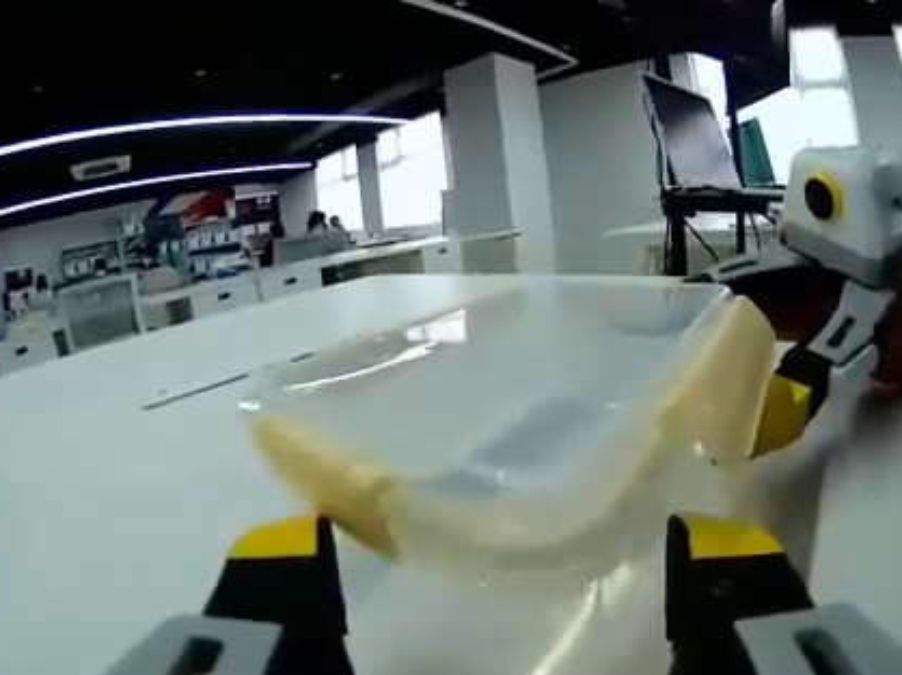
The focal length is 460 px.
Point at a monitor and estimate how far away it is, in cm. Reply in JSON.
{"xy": [689, 128], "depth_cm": 86.0}
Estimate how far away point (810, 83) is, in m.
3.354
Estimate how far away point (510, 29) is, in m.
3.707
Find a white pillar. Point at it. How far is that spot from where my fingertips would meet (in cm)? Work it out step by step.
Where the fingertips would meet: at (496, 483), depth ≈ 12.4 cm
White pillar: at (501, 190), depth ≈ 431.8 cm
Ahead = object depth - fingertip depth = 431.8 - 12.4 = 419.4 cm
Right of the fingertips ≈ -3.5 cm
Down from the fingertips ≈ -119.0 cm
Total distance = sqrt(ahead^2 + right^2 + down^2) = sqrt(419.4^2 + (-3.5)^2 + (-119.0)^2) = 436.0 cm
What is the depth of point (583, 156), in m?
4.929
